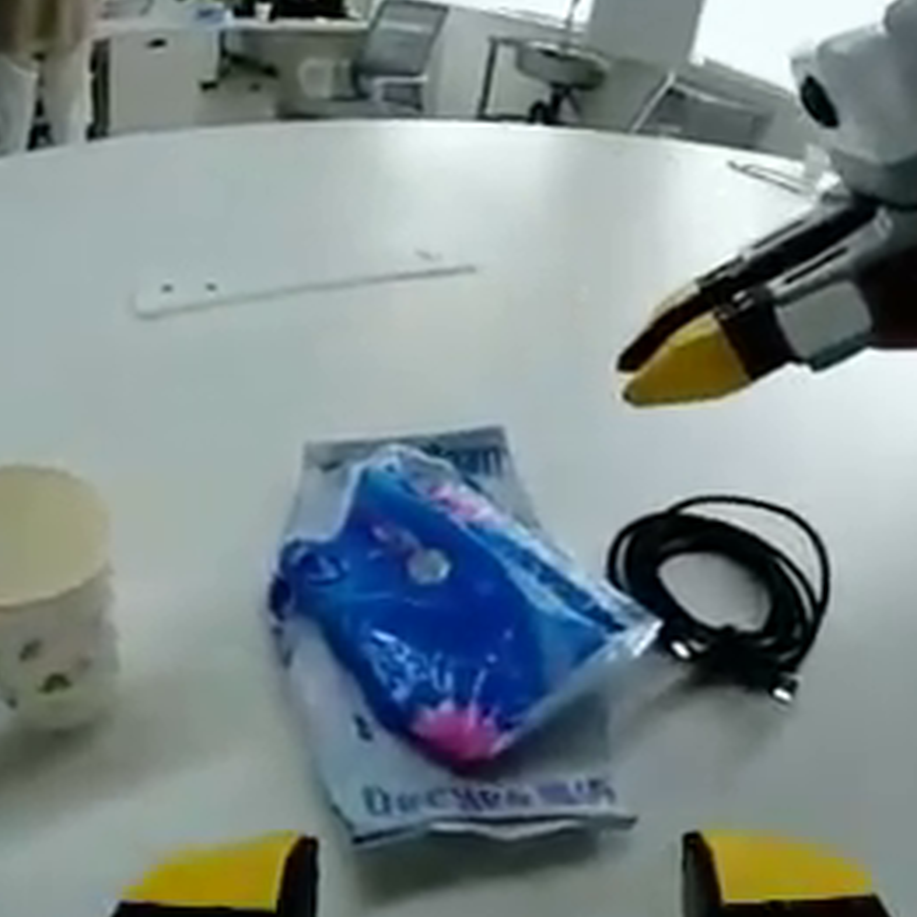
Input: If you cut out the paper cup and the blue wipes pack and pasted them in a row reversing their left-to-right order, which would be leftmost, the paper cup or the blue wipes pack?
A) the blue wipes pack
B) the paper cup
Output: A
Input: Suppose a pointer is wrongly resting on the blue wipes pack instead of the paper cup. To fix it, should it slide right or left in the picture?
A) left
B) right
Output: A
